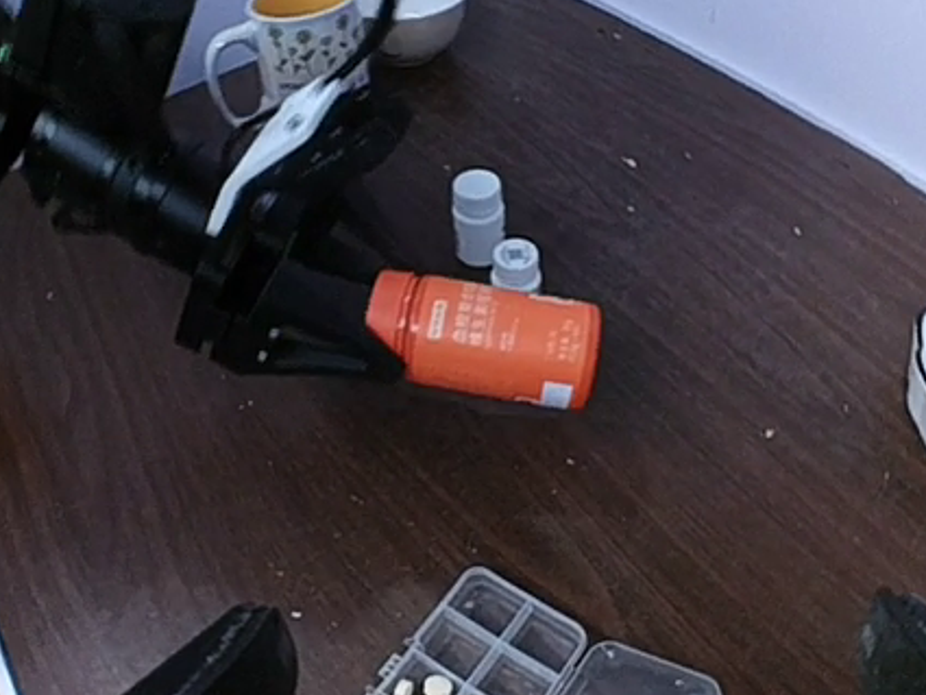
Lowering the maximum range of a depth filter until one of the orange bottle at [473, 338] or the white mug is dropped, which goes first?
[1] the orange bottle [2] the white mug
Answer:
2
If the white mug is struck on the side facing toward the orange bottle at [473, 338], which way does it get knocked from the camera's view, right or left?
[1] right [2] left
Answer:
2
From which side should air be blown at the white mug to move it toward the photo's middle, right or left?
[1] left [2] right
Answer:
1
Suppose a person claims the orange bottle at [473, 338] is farther from the lens than the white mug. Is that person right or wrong?
[1] wrong [2] right
Answer:
1
